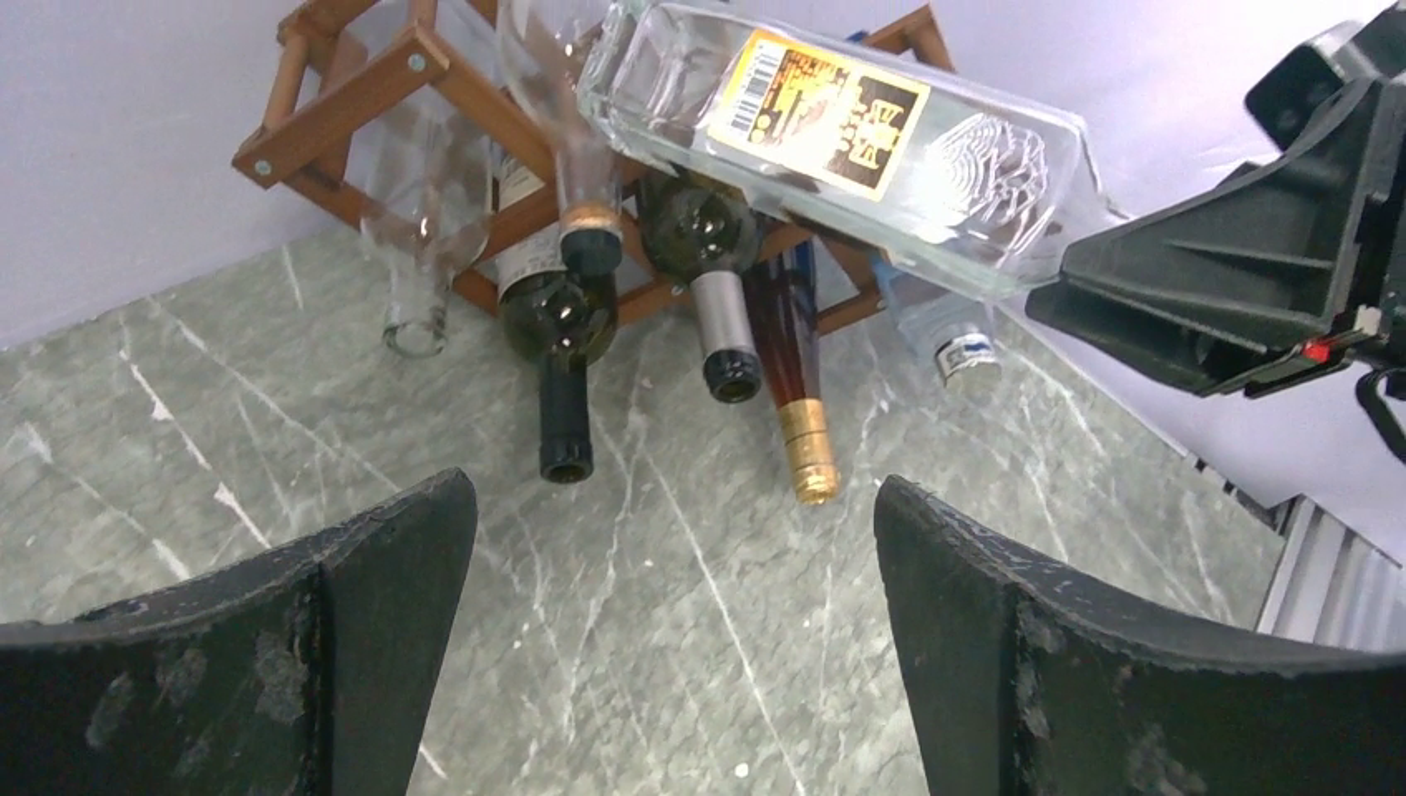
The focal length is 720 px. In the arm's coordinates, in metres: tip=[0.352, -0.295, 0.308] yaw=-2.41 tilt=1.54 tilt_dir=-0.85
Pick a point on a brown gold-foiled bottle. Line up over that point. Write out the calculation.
Brown gold-foiled bottle: pixel (778, 281)
Spot straight below the gripper: (553, 762)
Offset right in the picture ≈ 0.108 m
Offset up in the picture ≈ 0.293 m
Picture right, in the arm's axes = (cos(yaw), sin(yaw)) = (cos(-2.41), sin(-2.41)) = (-0.744, -0.668)
Picture up, in the arm's axes = (-sin(yaw), cos(yaw)) = (0.668, -0.744)
Move = offset right × picture right + offset up × picture up = 0.108 × (-0.744, -0.668) + 0.293 × (0.668, -0.744) = (0.115, -0.290) m
New position = tip + move = (0.352, -0.295) + (0.115, -0.290) = (0.467, -0.585) m
Distance to move = √(0.115² + (-0.290)²) = 0.312 m
Lined up already (within 0.02 m)? 0.312 ≥ 0.02, so no
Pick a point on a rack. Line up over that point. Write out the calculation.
Rack: pixel (295, 153)
Spot straight below the gripper: (553, 762)
Offset right in the picture ≈ -0.173 m
Offset up in the picture ≈ 0.236 m
Picture right, in the arm's axes = (cos(yaw), sin(yaw)) = (cos(-2.41), sin(-2.41)) = (-0.744, -0.668)
Picture up, in the arm's axes = (-sin(yaw), cos(yaw)) = (0.668, -0.744)
Move = offset right × picture right + offset up × picture up = -0.173 × (-0.744, -0.668) + 0.236 × (0.668, -0.744) = (0.286, -0.060) m
New position = tip + move = (0.352, -0.295) + (0.286, -0.060) = (0.638, -0.355) m
Distance to move = √(0.286² + (-0.060)²) = 0.292 m
Lined up already (within 0.02 m)? 0.292 ≥ 0.02, so no
